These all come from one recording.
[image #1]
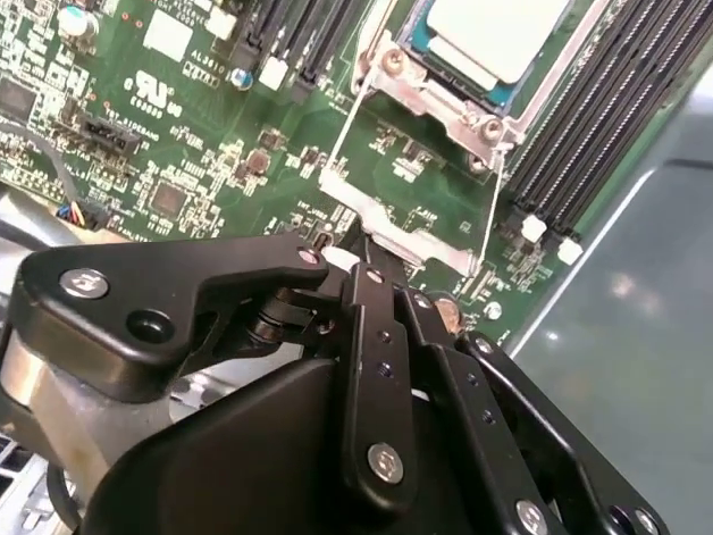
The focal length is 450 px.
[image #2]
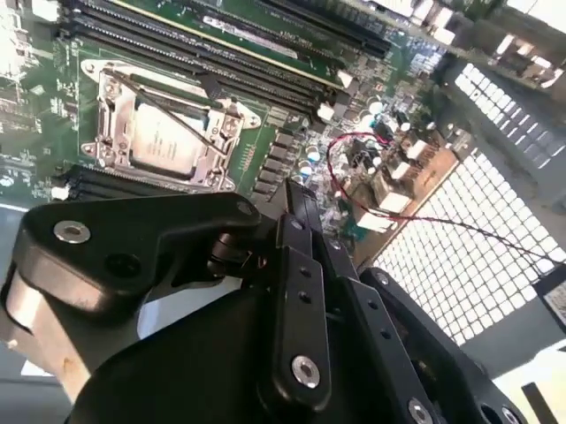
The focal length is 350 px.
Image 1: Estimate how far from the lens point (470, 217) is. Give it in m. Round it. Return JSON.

{"answer_m": 0.19}

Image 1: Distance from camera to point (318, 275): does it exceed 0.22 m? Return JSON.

{"answer": false}

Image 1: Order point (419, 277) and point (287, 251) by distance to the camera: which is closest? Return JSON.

{"answer": "point (287, 251)"}

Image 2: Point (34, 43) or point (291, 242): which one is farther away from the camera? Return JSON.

{"answer": "point (34, 43)"}

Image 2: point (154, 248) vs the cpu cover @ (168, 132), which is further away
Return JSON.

{"answer": "cpu cover @ (168, 132)"}

